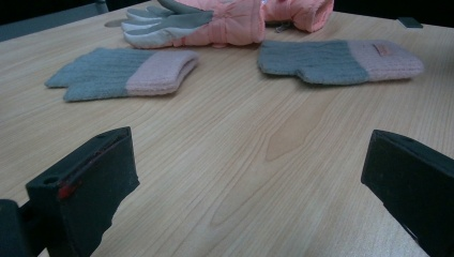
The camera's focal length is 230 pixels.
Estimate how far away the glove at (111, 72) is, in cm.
25.7
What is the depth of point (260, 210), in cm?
13.6
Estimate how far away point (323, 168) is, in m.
0.157
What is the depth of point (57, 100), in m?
0.236
